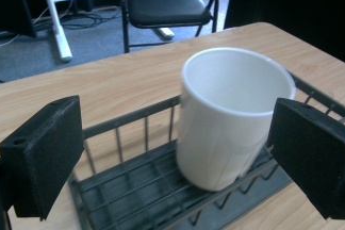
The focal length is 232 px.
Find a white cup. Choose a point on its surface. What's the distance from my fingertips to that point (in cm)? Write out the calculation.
Where the fingertips would meet: pixel (174, 117), depth ≈ 11.4 cm
White cup: pixel (227, 118), depth ≈ 13.2 cm
Ahead = object depth − fingertip depth = 13.2 − 11.4 = 1.8 cm
Right of the fingertips ≈ 3.2 cm
Down from the fingertips ≈ 0.2 cm
Total distance = √(ahead² + right² + down²) = √(1.8² + 3.2² + 0.2²) = 3.7 cm
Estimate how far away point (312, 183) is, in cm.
7.4
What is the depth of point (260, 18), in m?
1.283
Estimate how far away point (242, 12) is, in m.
1.326
